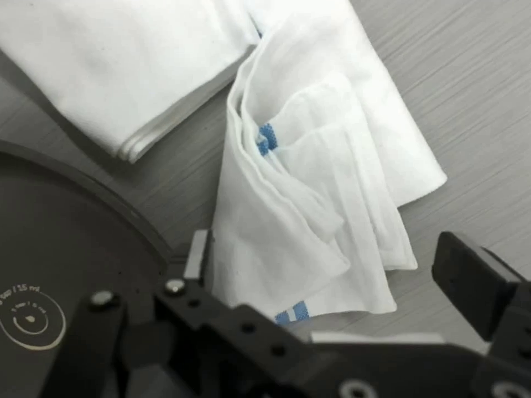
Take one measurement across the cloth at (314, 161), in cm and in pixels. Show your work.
Physical size ≈ 14.3 cm
Endpoints: (225, 151), (445, 176)
Size in the image = sqrt((445 - 225)^2 + (176 - 151)^2) = 221 px
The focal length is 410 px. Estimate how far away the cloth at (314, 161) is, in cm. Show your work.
Depth = focal length * physical size / size in the image = 410 * 14.3 / 221 = 26.5 cm
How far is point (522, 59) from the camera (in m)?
0.247
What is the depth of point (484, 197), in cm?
27.8
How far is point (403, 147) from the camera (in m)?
0.254
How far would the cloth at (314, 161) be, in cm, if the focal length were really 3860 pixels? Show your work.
Depth = focal length * physical size / size in the image = 3860 * 14.3 / 221 = 249.8 cm
